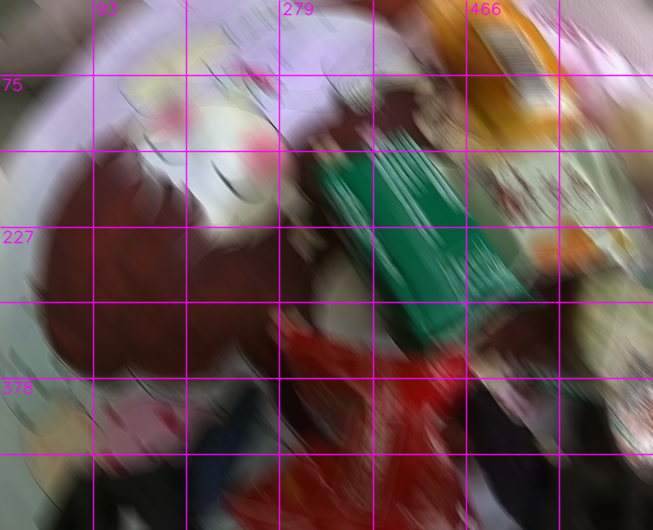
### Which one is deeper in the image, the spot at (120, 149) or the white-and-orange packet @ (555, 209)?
the spot at (120, 149)

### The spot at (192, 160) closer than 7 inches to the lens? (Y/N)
Y

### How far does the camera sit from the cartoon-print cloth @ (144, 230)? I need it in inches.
5.1 inches

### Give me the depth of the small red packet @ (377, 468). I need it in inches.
2.9 inches

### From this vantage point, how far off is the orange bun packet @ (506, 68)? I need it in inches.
4.3 inches

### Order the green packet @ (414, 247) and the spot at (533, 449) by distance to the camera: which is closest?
the spot at (533, 449)

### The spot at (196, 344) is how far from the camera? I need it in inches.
4.7 inches

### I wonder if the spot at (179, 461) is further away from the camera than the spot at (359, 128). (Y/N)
N

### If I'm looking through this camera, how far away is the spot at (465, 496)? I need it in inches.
2.7 inches

